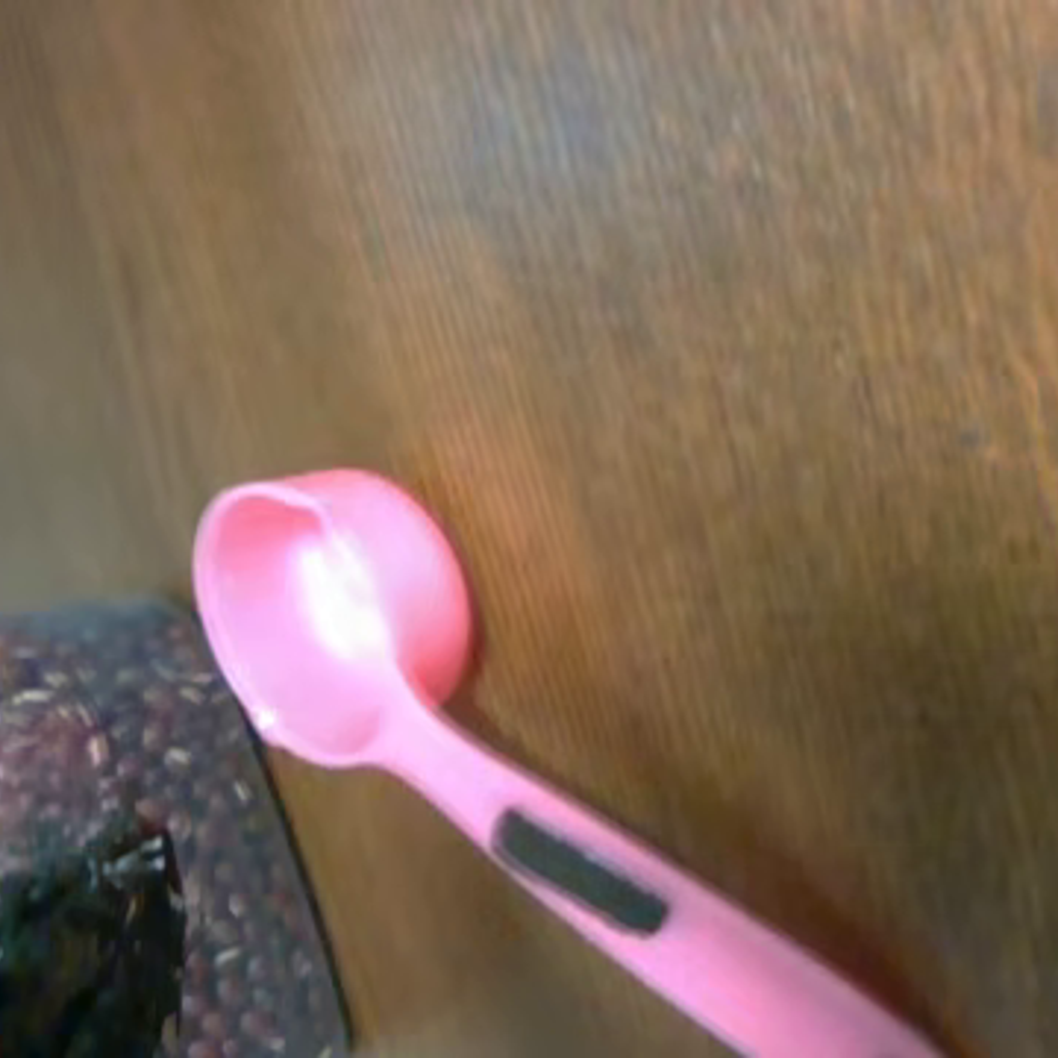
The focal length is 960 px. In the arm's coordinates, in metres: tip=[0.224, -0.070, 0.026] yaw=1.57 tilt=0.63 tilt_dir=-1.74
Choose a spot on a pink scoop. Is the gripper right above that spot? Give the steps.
Pink scoop: pixel (286, 571)
Spot straight below the gripper: (816, 729)
Gap right in the picture: about -0.098 m
Gap up in the picture: about 0.002 m
Picture right, in the arm's axes = (cos(yaw), sin(yaw)) = (cos(1.57), sin(1.57)) = (0.001, 1.000)
Picture up, in the arm's axes = (-sin(yaw), cos(yaw)) = (-1.000, 0.001)
Move = gap right * picture right + gap up * picture up = -0.098 * (0.001, 1.000) + 0.002 * (-1.000, 0.001) = (-0.002, -0.098) m
Target = tip + move = (0.224, -0.070) + (-0.002, -0.098) = (0.222, -0.168) m
Length of the move = sqrt((-0.002)^2 + (-0.098)^2) = 0.098 m
Lined up (within 0.02 m)? 0.098 >= 0.02, so no
